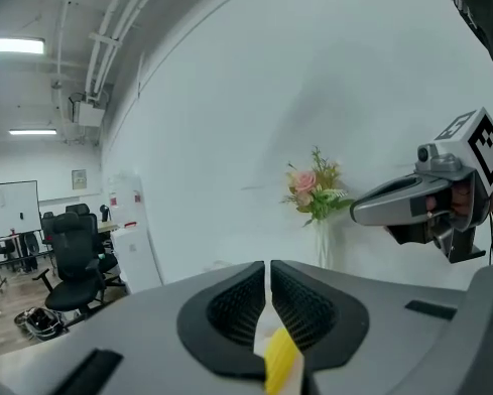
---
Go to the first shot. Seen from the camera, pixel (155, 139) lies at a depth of 99.2 centimetres.
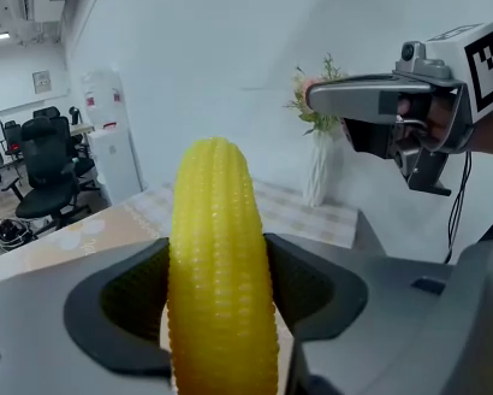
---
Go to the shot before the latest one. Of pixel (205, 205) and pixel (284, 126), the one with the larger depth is pixel (205, 205).
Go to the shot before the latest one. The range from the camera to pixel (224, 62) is 54.8 centimetres.
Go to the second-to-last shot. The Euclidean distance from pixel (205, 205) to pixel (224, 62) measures 66.5 centimetres.
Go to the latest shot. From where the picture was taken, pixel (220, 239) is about 9.5 centimetres away.
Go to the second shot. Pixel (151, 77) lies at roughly 75.1 centimetres from the camera.
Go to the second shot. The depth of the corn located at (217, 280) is 8.4 centimetres.
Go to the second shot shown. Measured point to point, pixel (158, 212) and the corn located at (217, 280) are 46.8 centimetres apart.
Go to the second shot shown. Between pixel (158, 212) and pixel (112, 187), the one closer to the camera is pixel (158, 212).
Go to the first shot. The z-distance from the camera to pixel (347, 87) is 30.6 centimetres.
